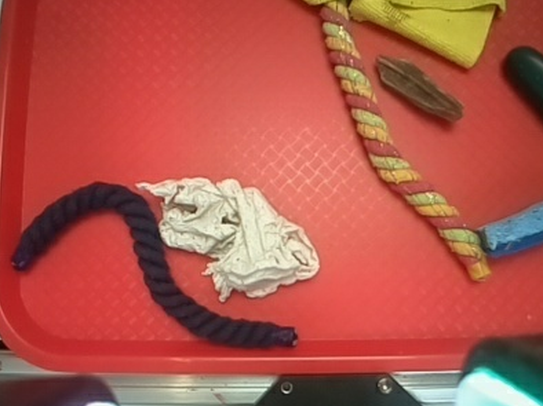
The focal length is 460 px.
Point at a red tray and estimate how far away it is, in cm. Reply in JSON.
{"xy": [128, 33], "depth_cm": 29.4}
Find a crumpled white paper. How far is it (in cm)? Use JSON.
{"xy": [239, 238], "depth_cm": 26.8}
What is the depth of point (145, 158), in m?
0.286
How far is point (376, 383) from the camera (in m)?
0.267
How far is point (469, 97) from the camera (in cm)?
29.3
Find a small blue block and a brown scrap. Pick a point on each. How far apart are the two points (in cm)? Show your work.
Small blue block: pixel (529, 226), depth ≈ 27.5 cm
Brown scrap: pixel (419, 90), depth ≈ 28.5 cm
Gap in the image plane ≈ 10.8 cm
Depth gap = 28.5 - 27.5 = 1.0 cm
Straight-line distance = √(gap in the image plane² + depth gap²) = √(10.8² + 1.0²) = 10.8 cm
